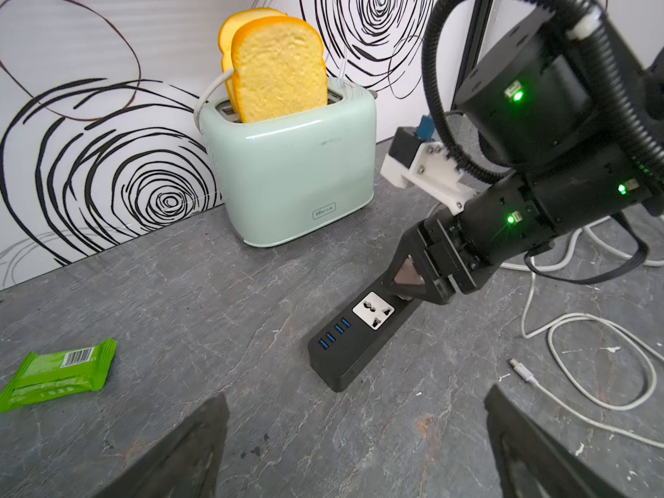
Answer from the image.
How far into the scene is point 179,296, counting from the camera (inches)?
About 14.4 in
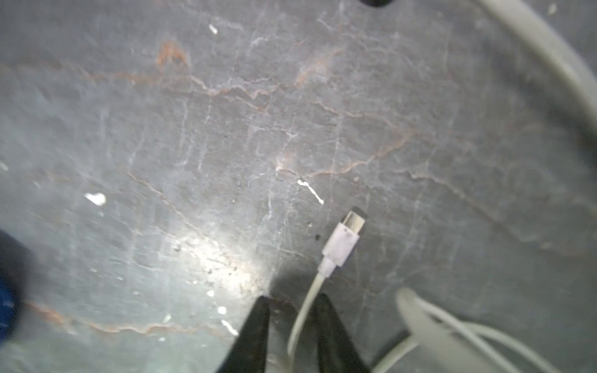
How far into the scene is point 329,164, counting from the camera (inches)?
About 3.8 in
